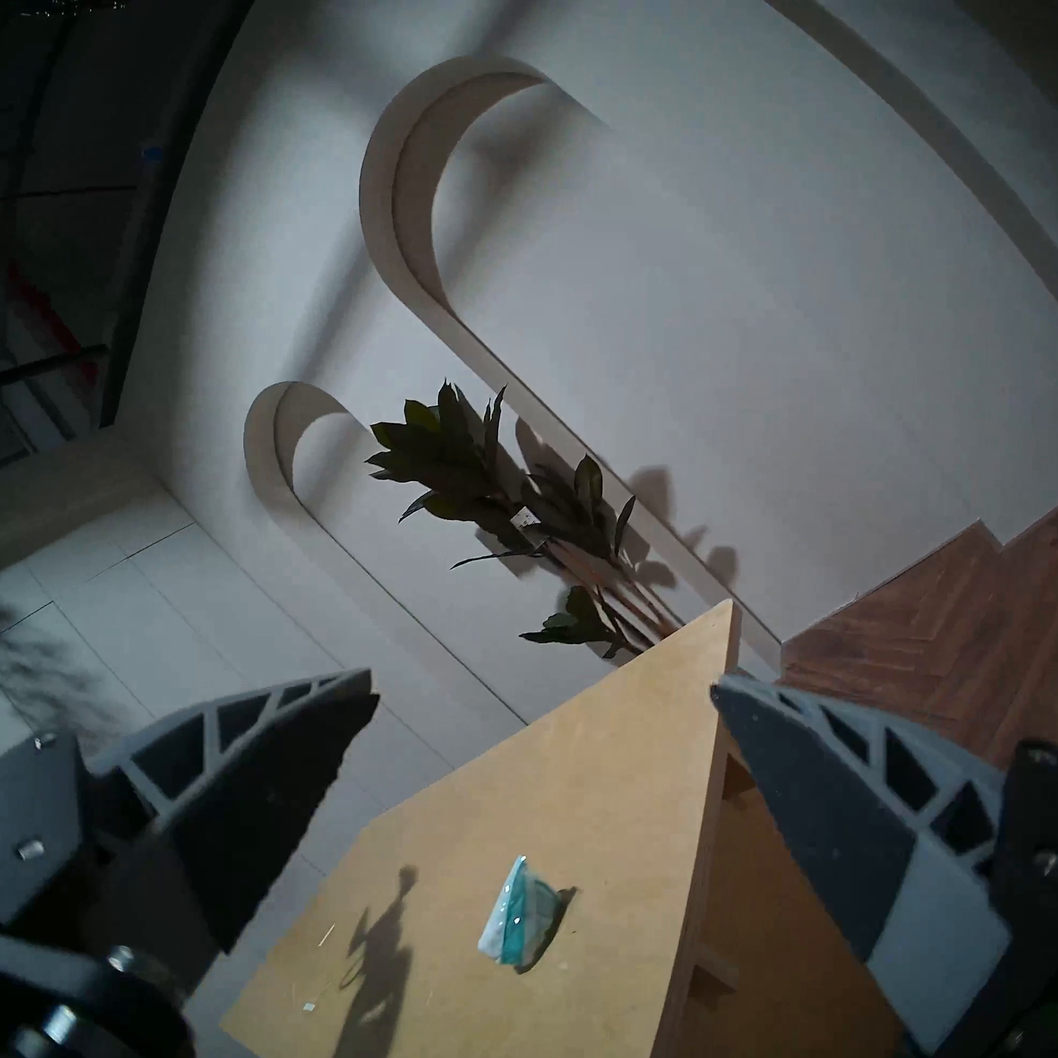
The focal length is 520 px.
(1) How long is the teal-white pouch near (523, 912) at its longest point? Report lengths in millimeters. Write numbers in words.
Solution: seventy-five millimetres
